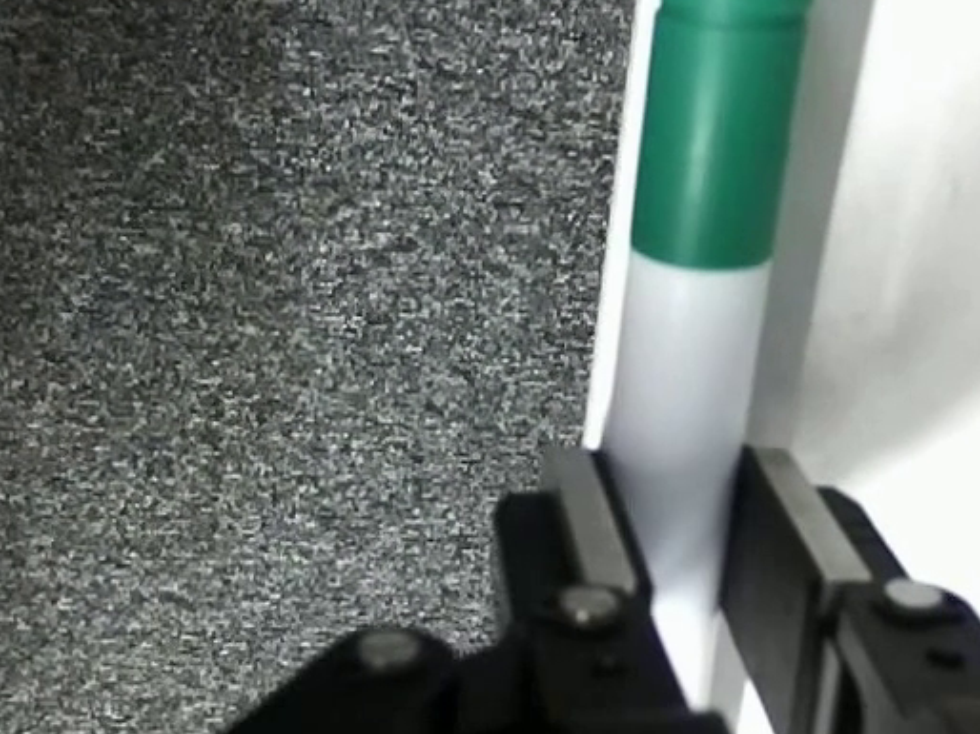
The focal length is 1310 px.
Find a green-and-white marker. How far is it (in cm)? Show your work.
Location: (672, 418)
Opposite edges: (629, 264), (765, 285)
Apparent size = √((765 - 629)² + (285 - 264)²) = 138 px
Physical size ≈ 1.7 cm
Distance = focal length · physical size / apparent size = 1310 · 1.7 / 138 = 16.1 cm
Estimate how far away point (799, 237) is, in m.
0.16
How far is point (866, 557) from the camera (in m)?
0.15
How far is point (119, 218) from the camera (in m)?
0.80
